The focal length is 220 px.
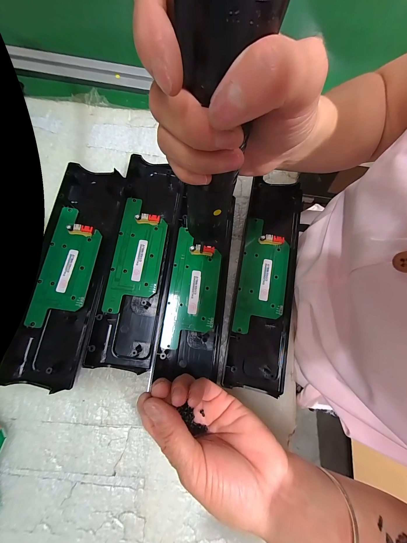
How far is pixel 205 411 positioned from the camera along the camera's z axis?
0.604 ft

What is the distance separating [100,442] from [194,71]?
0.317 m

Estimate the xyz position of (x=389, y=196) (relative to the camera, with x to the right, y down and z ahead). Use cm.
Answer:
(11.3, -4.6, 13.1)

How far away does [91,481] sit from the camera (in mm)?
208

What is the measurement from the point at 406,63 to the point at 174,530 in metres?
0.493

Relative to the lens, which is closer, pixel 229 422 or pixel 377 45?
pixel 229 422

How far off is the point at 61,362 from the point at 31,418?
5.8cm

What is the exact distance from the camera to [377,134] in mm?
223

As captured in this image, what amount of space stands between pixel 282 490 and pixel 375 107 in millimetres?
335

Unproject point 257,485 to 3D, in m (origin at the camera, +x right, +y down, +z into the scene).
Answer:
(0.036, 0.143, 0.144)

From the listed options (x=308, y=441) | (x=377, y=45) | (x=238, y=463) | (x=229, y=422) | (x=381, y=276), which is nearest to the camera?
(x=381, y=276)

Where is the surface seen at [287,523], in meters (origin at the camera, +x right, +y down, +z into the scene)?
(0.055, 0.164, 0.141)

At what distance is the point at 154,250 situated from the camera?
10.02 inches

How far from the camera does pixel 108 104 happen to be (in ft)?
1.032

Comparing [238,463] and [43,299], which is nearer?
[238,463]

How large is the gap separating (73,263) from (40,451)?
190 mm

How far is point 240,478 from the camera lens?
0.471ft

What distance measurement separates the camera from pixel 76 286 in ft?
0.785

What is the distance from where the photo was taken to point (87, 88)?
319 mm

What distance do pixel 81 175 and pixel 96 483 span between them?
333mm

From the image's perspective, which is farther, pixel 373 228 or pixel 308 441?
pixel 308 441

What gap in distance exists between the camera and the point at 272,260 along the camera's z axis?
25.7 centimetres

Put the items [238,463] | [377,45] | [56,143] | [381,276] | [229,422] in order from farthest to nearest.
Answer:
[377,45] > [56,143] > [229,422] > [238,463] > [381,276]
